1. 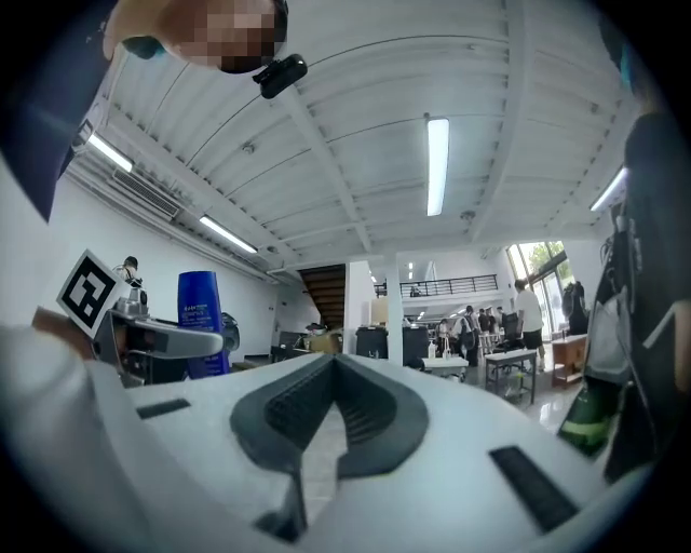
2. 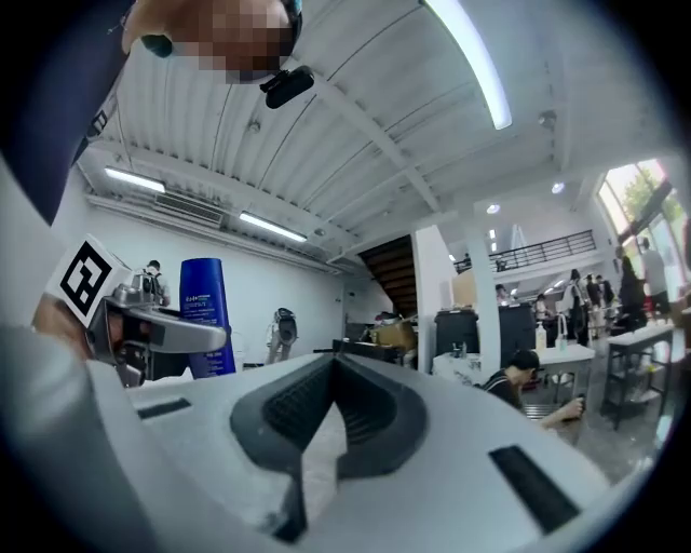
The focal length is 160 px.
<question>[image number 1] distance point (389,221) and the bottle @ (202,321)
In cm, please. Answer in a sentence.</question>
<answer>The distance is about 265 cm.</answer>
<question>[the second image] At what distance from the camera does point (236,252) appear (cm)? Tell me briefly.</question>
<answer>Maybe 312 cm.</answer>
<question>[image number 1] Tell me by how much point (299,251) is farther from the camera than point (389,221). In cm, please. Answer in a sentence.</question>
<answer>Depth difference is 104 cm.</answer>
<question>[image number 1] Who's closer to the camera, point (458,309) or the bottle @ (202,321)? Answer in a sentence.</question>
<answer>It's the bottle @ (202,321).</answer>
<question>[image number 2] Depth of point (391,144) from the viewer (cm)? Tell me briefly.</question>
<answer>Close to 128 cm.</answer>
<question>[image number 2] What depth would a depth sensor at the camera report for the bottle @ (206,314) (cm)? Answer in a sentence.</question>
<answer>Its depth is about 15 cm.</answer>
